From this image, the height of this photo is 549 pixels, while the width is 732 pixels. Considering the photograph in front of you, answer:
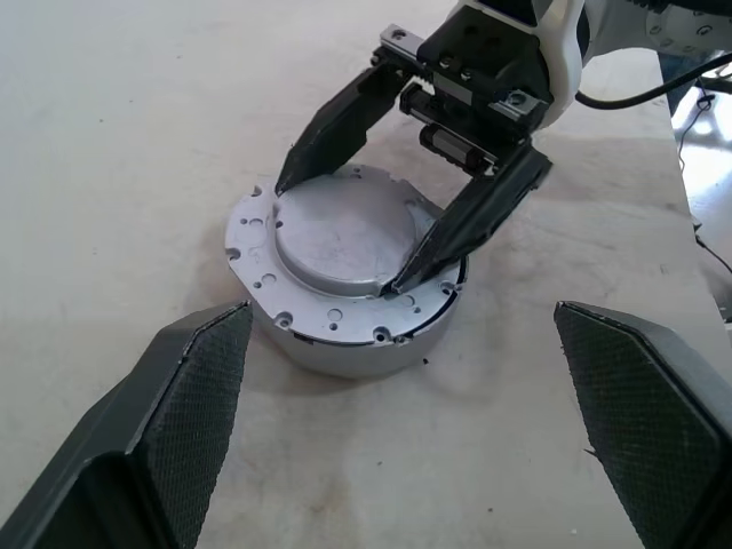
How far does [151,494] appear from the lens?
0.195ft

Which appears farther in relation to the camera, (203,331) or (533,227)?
(533,227)

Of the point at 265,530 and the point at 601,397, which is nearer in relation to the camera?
the point at 601,397

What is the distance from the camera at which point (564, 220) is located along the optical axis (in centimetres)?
23.1

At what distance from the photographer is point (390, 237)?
0.580 feet

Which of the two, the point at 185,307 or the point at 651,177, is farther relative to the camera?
the point at 651,177

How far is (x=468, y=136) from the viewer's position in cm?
17.8

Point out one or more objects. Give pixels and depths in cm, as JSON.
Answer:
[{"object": "flat pale grey metal lid", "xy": [340, 239], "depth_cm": 17.4}, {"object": "short round silver-grey motor housing", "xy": [356, 344], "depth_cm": 15.3}]

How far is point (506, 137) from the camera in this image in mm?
168

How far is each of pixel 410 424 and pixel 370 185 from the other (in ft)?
0.33

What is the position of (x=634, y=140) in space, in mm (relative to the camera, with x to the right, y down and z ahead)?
(172, -88, 285)

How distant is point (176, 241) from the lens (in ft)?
0.68

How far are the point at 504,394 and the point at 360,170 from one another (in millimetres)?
114

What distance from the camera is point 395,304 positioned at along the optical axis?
6.39 inches

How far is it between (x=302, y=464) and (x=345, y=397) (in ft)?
0.10

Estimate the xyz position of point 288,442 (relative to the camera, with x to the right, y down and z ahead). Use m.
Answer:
(-0.028, 0.059, 0.159)

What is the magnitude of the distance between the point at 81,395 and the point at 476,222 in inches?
6.22

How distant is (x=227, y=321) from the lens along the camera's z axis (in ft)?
0.29
